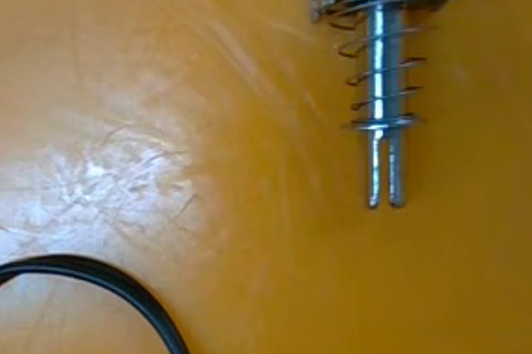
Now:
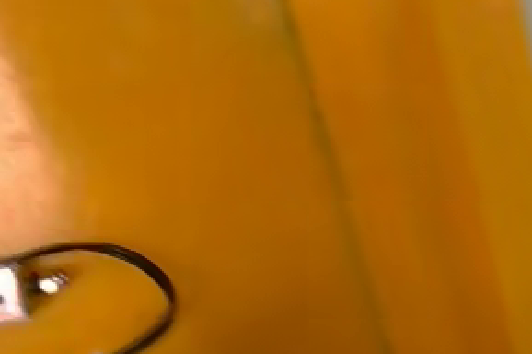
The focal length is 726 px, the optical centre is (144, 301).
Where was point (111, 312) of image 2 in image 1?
out of view
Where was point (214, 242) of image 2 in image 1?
out of view
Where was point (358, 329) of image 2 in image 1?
out of view
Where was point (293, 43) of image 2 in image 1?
out of view
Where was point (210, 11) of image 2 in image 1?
out of view
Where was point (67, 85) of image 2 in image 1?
out of view
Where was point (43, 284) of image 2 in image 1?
out of view
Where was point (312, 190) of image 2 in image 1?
out of view
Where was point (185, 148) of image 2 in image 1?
out of view
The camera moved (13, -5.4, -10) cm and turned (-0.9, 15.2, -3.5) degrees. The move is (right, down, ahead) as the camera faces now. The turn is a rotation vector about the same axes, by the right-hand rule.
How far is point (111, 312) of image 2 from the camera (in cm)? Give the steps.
In image 1: out of view, so can't triangulate
Depth by eye ≈ 19.5 cm
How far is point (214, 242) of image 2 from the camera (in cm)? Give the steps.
In image 1: out of view, so can't triangulate
Depth by eye ≈ 19.3 cm
